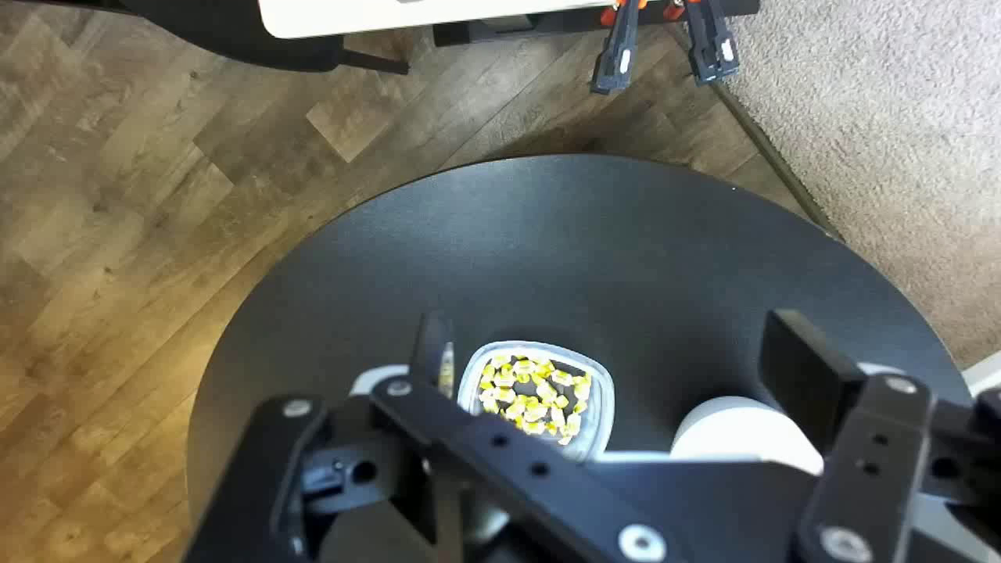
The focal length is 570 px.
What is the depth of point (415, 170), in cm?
149.8
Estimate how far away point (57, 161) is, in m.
1.67
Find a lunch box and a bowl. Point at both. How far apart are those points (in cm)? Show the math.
Lunch box: at (602, 403), depth ≈ 69.1 cm
Bowl: at (738, 434), depth ≈ 65.0 cm
Offset in the image plane ≈ 14.9 cm
Depth offset = 69.1 - 65.0 = 4.1 cm
Total distance = sqrt(offset in the image plane^2 + depth offset^2) = sqrt(14.9^2 + 4.1^2) = 15.5 cm
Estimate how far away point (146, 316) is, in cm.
179.4
